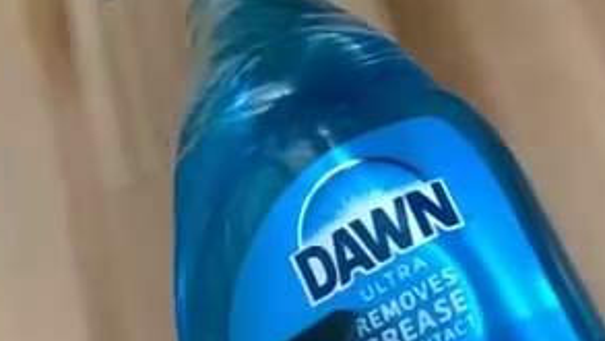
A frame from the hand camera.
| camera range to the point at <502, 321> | 100 mm |
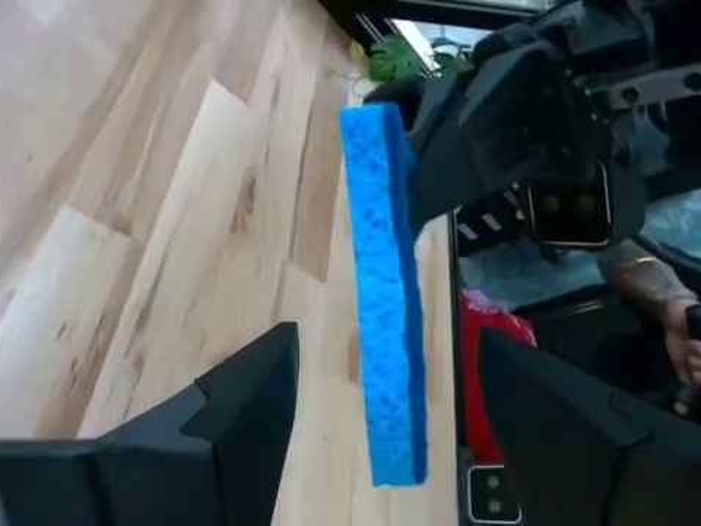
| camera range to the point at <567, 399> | 71 mm |
